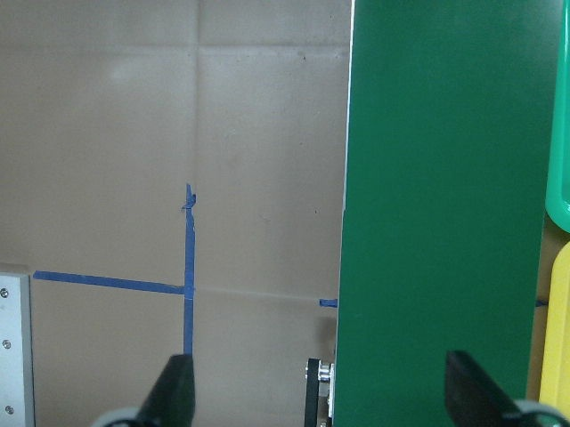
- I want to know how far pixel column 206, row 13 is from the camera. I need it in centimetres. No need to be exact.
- about 40 cm
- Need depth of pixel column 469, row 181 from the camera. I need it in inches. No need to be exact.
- about 12 in
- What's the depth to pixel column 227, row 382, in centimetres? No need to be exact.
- about 44 cm
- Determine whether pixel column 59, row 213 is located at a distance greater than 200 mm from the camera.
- yes
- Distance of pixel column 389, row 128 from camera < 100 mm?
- no
